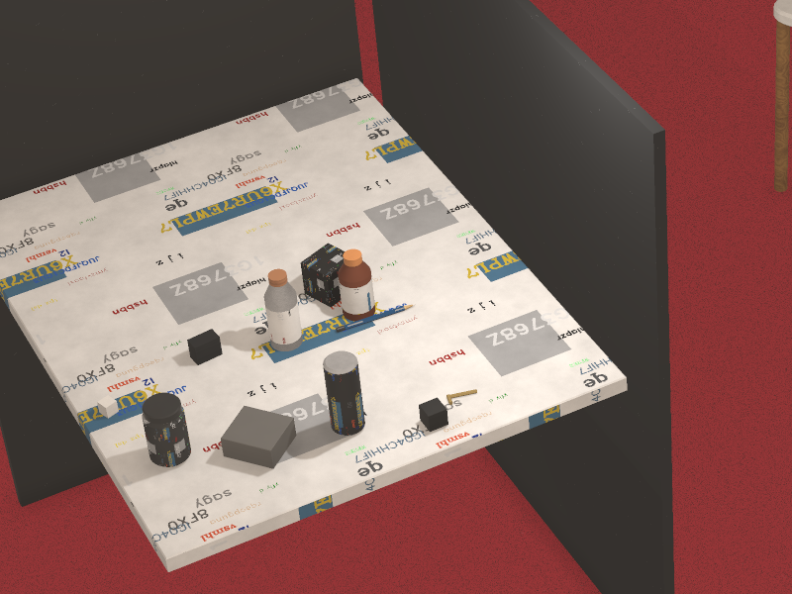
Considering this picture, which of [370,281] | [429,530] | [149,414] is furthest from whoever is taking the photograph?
[429,530]

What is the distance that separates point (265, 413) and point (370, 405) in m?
0.170

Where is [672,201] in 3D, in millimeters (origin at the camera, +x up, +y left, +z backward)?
(206, -596, -5449)

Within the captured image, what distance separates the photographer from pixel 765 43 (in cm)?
589.0

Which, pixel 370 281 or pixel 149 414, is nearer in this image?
pixel 149 414

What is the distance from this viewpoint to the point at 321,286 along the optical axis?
4.132 m

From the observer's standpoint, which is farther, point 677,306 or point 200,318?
point 677,306

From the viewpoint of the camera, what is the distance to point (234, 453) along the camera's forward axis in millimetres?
3871

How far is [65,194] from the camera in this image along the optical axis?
4.453m

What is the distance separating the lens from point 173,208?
4395mm

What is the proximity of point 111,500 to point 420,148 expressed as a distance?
3.159 ft

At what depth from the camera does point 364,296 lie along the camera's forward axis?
13.402ft

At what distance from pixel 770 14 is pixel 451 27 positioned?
1.889m

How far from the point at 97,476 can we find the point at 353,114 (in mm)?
912

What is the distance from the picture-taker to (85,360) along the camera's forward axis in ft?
13.428

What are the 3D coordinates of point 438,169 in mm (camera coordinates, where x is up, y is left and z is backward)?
(222, -73, -4418)

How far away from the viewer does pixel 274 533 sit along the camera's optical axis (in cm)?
475.6
